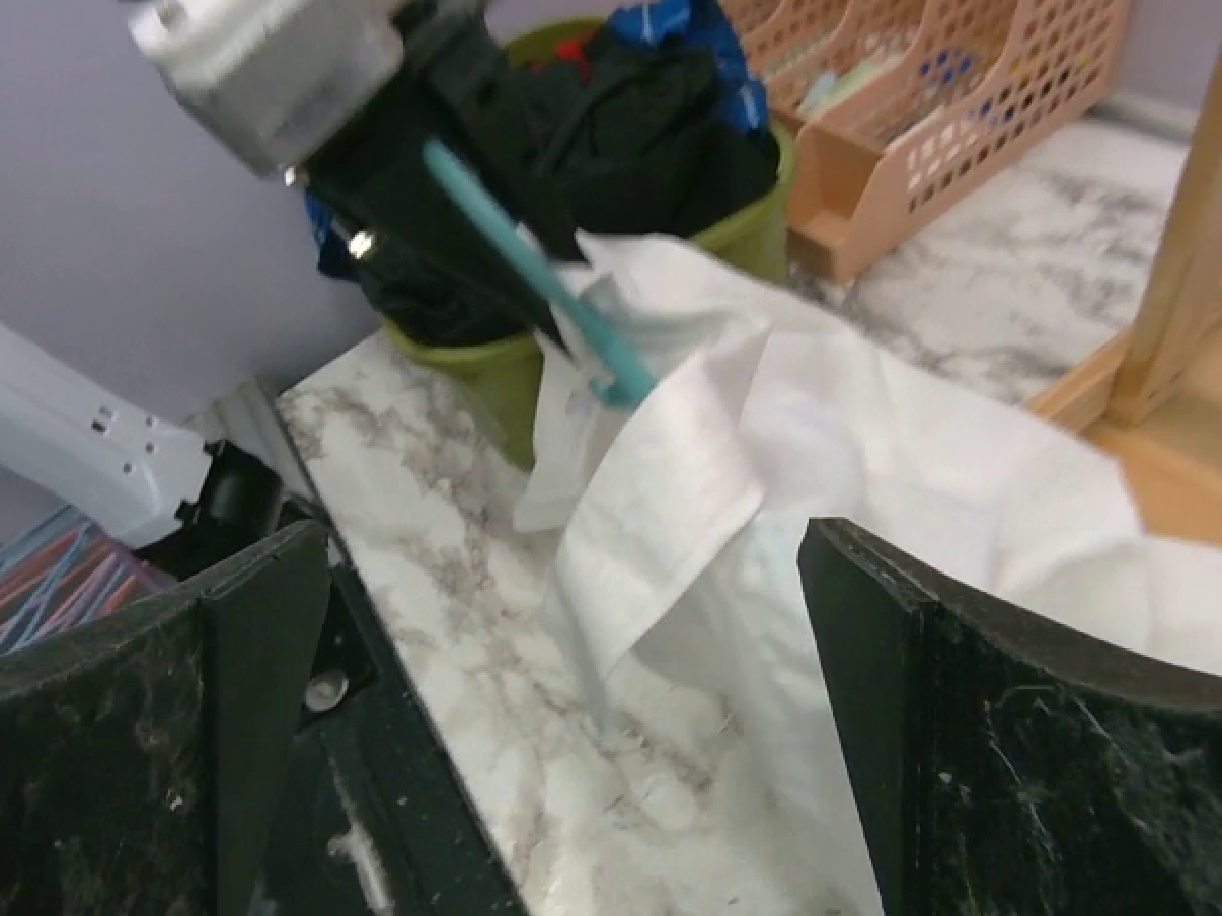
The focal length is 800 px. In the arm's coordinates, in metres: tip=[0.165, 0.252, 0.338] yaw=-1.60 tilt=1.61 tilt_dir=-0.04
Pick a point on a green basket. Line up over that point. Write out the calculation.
Green basket: at (497, 373)
Where the gripper would land: (783, 898)
Offset right in the image ≈ -0.105 m
Offset up in the image ≈ 0.248 m
Image right, in the arm's axes = (cos(yaw), sin(yaw)) = (cos(-1.60), sin(-1.60)) = (-0.029, -1.000)
Image up, in the arm's axes = (-sin(yaw), cos(yaw)) = (1.000, -0.029)
Move = offset right × image right + offset up × image up = -0.105 × (-0.029, -1.000) + 0.248 × (1.000, -0.029) = (0.251, 0.098) m
Target = tip + move = (0.165, 0.252) + (0.251, 0.098) = (0.416, 0.350) m
Length of the move = √(0.251² + 0.098²) = 0.269 m
Lined up before the move (within 0.02 m)? 0.269 ≥ 0.02, so no
